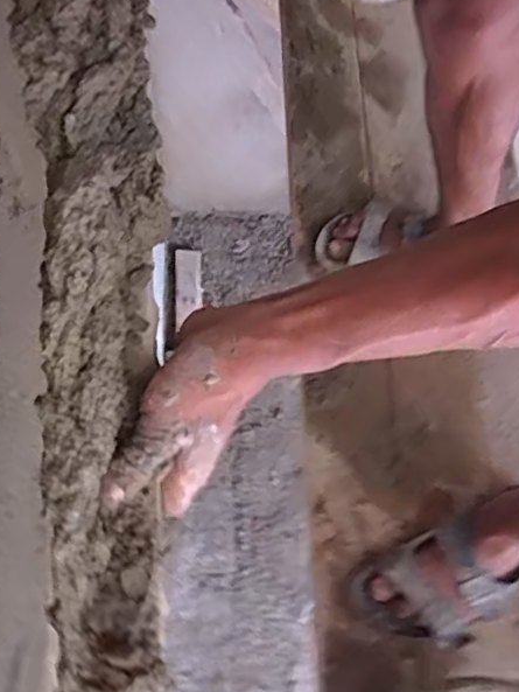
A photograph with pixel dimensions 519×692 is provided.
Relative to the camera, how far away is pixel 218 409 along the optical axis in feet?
1.193

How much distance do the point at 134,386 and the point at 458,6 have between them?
436 mm

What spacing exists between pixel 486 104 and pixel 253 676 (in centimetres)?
244.0

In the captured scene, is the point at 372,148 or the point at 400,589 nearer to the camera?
the point at 400,589

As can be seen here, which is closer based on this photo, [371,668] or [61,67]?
[61,67]

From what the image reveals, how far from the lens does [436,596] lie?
0.804 m

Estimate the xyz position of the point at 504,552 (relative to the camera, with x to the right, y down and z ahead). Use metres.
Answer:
(0.276, 0.232, 0.792)

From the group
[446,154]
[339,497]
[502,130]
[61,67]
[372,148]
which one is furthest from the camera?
[372,148]

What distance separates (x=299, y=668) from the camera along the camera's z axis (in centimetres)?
260.7

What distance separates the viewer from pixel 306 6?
1138 mm

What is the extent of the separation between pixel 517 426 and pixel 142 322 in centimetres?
68.9

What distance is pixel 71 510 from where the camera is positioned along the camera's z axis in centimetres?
34.5

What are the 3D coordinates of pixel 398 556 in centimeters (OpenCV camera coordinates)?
(16.6, 25.1, 83.9)

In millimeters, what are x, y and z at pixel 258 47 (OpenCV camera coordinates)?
(-3, -708, 1590)

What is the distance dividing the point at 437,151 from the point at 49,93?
55.8cm

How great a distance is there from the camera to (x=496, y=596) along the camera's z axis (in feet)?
2.641

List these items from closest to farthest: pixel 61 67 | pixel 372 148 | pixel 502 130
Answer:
pixel 61 67
pixel 502 130
pixel 372 148

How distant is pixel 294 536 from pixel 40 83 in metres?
2.592

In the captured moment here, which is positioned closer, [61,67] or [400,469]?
[61,67]

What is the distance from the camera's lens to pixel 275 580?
8.892ft

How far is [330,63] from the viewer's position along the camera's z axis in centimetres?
111.4

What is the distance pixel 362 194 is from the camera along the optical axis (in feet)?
3.364

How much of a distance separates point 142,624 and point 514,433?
680 mm
